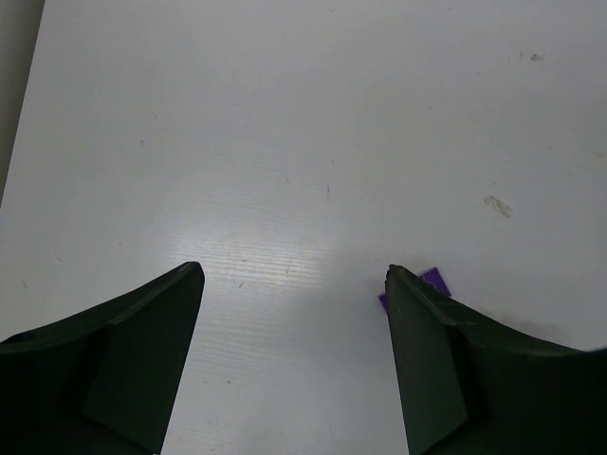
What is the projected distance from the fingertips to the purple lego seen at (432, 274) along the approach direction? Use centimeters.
11.2 cm in the pointing direction.

